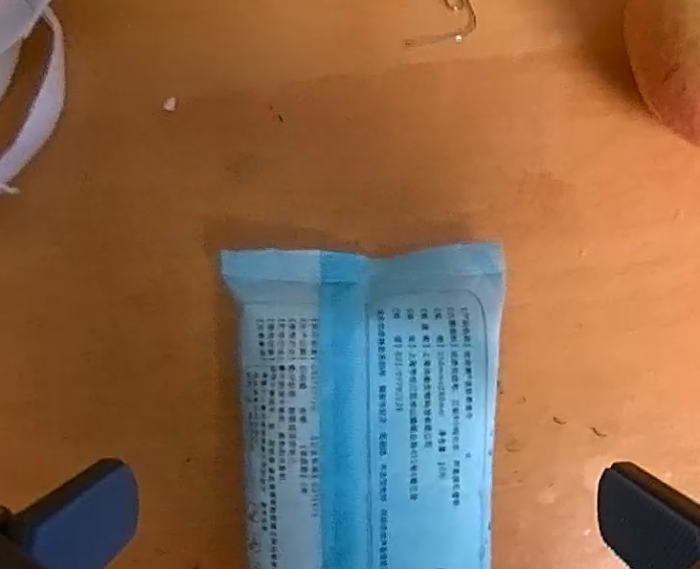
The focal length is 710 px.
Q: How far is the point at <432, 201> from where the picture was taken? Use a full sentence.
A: From the viewpoint of this photo, the point at <432, 201> is 0.201 meters away.
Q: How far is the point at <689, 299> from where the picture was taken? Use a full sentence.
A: From the viewpoint of this photo, the point at <689, 299> is 0.195 meters away.
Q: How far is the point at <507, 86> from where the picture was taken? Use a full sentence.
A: From the viewpoint of this photo, the point at <507, 86> is 0.201 meters away.
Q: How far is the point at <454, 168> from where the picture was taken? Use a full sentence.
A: From the viewpoint of this photo, the point at <454, 168> is 0.201 meters away.
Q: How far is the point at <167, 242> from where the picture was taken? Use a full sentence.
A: From the viewpoint of this photo, the point at <167, 242> is 0.204 meters away.
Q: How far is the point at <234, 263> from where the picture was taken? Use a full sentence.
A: From the viewpoint of this photo, the point at <234, 263> is 0.188 meters away.
